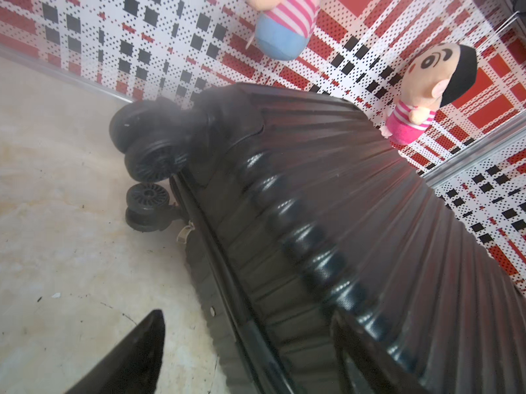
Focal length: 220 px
[request] In this image, is the zippers at <222, 273> less than 5.7cm from the tips of the fingers?
[reply] no
